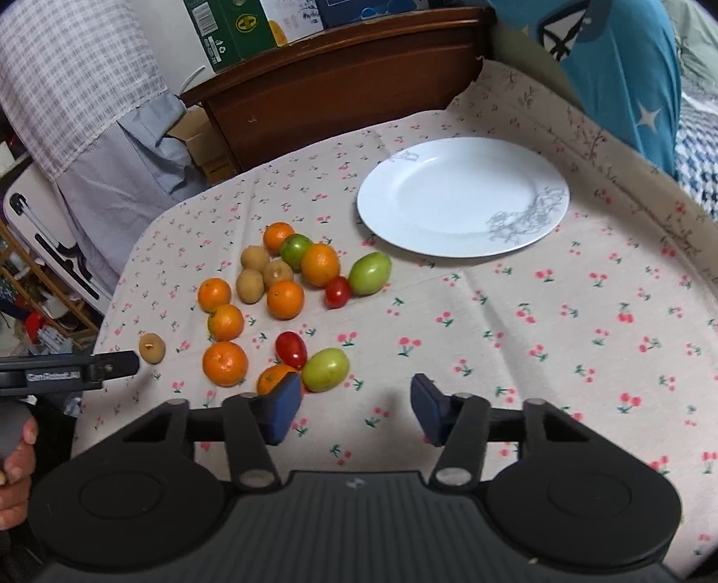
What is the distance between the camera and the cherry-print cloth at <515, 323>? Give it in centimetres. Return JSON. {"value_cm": 20.0}
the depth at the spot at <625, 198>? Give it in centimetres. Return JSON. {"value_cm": 20.6}
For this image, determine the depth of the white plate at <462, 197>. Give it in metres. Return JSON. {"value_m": 0.294}
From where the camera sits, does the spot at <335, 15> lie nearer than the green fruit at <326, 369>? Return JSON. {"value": false}
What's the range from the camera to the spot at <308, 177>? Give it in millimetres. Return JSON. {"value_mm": 403}
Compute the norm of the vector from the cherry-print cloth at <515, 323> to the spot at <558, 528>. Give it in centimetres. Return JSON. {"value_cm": 17.9}
